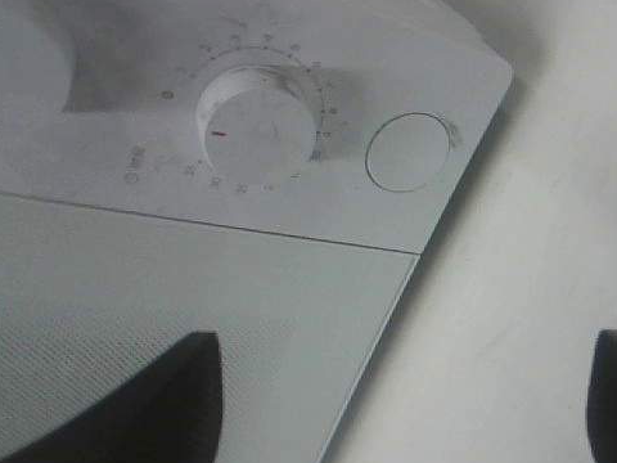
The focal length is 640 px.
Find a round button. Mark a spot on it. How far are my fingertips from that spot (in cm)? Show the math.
Where the fingertips would meet: pixel (404, 375), depth ≈ 12.0 cm
Round button: pixel (408, 153), depth ≈ 25.2 cm
Ahead = object depth − fingertip depth = 25.2 − 12.0 = 13.2 cm
Right of the fingertips ≈ 0.2 cm
Down from the fingertips ≈ -5.3 cm
Straight-line distance = √(ahead² + right² + down²) = √(13.2² + 0.2² + (-5.3)²) = 14.2 cm
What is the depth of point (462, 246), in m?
0.29
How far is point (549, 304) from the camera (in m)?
0.23
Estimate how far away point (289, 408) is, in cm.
31.0
